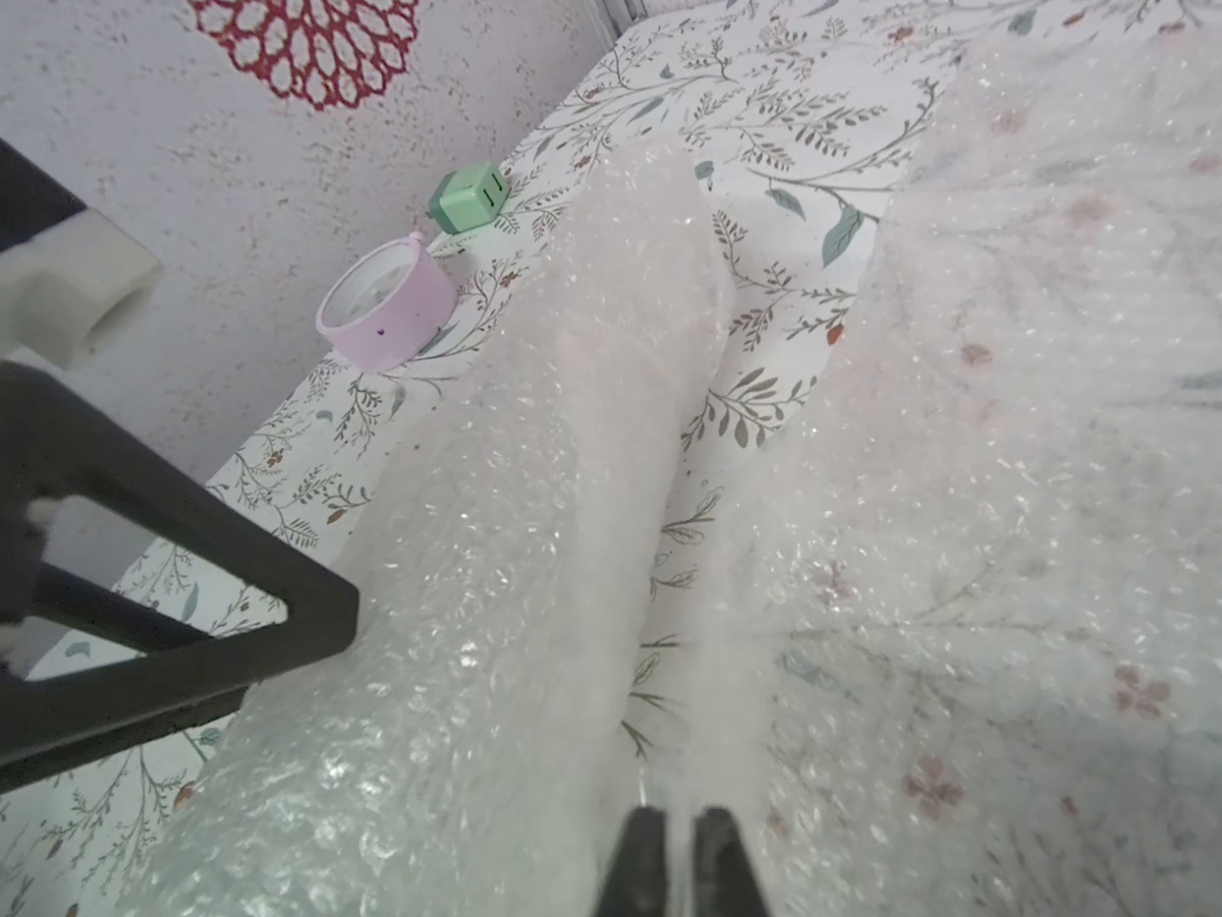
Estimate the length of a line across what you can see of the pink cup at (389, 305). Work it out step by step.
Physical size ≈ 8.0 cm
Edges: (341, 354), (435, 260)
Size in pixels = sqrt((435 - 341)^2 + (354 - 260)^2) = 133 px
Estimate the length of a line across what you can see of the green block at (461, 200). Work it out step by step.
Physical size ≈ 5.9 cm
Edges: (429, 214), (505, 183)
Size in pixels = sqrt((505 - 429)^2 + (214 - 183)^2) = 82 px
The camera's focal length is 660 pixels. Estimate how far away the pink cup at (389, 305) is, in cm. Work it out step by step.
Depth = focal length * physical size / size in pixels = 660 * 8.0 / 133 = 39.7 cm
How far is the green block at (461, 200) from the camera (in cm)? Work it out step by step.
Depth = focal length * physical size / size in pixels = 660 * 5.9 / 82 = 47.5 cm
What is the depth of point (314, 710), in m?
0.144
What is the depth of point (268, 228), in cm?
49.3
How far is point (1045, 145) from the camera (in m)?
0.286
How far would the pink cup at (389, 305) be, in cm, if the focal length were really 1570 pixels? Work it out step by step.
Depth = focal length * physical size / size in pixels = 1570 * 8.0 / 133 = 94.4 cm
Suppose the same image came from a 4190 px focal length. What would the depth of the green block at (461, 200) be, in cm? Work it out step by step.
Depth = focal length * physical size / size in pixels = 4190 * 5.9 / 82 = 301.5 cm
